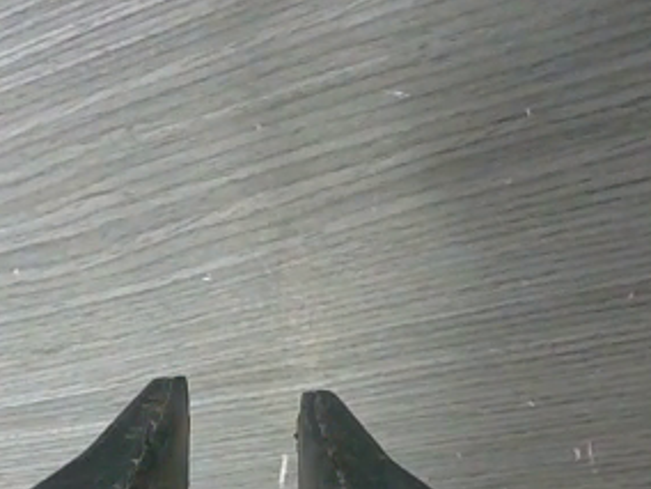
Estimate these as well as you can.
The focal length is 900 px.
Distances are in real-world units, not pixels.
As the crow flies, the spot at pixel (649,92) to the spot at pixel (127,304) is 14 cm.
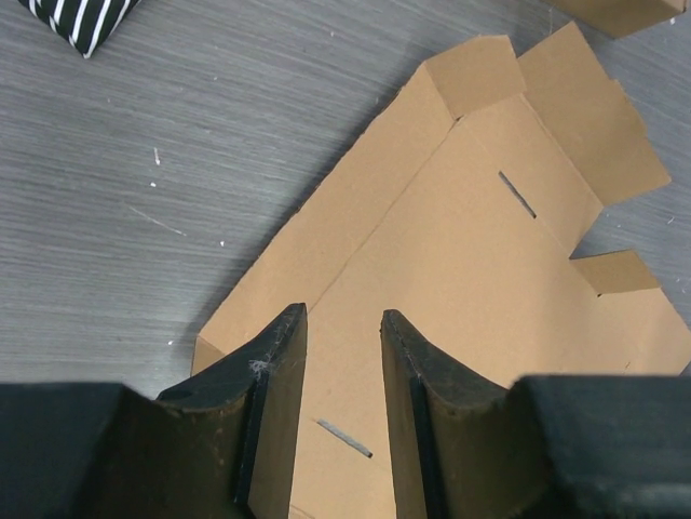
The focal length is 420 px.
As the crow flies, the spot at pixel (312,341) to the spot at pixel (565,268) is 26 cm.
